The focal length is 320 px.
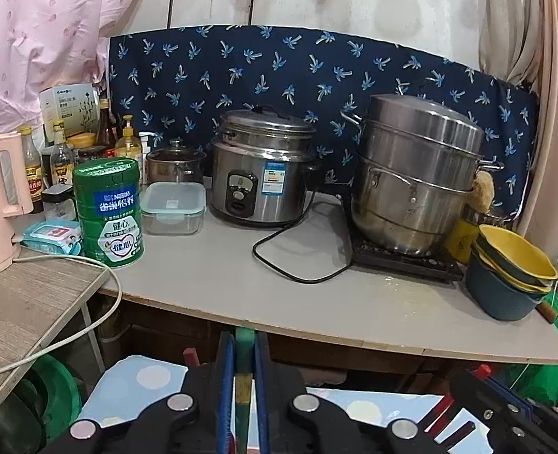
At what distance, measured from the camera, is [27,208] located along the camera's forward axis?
0.440 metres

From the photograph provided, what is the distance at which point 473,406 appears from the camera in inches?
5.02

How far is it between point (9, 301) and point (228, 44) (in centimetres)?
87.8

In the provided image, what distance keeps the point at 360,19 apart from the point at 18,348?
1206 mm

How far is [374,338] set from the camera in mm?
489

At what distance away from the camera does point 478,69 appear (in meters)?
0.885

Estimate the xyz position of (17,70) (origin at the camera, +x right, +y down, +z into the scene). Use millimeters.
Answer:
(-648, -433, 536)

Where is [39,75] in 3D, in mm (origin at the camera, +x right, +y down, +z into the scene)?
(-659, -459, 637)

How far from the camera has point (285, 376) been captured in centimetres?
9.1

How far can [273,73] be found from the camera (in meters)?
0.877

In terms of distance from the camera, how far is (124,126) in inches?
32.81

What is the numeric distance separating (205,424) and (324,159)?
38.94 inches

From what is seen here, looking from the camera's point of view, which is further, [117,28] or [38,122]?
[117,28]

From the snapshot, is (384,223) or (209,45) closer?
(384,223)

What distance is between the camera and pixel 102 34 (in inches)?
31.26

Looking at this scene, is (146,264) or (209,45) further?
(209,45)

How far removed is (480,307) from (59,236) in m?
0.942

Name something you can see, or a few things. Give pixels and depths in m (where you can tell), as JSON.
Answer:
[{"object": "steel steamer", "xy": [419, 180], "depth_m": 0.578}, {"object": "green tin", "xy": [111, 211], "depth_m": 0.499}, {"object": "rice cooker", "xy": [261, 170], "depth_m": 0.699}, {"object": "lidded box", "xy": [172, 201], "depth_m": 0.695}, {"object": "grey counter", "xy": [346, 294], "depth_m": 0.588}, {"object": "green chopstick", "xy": [241, 418]}]
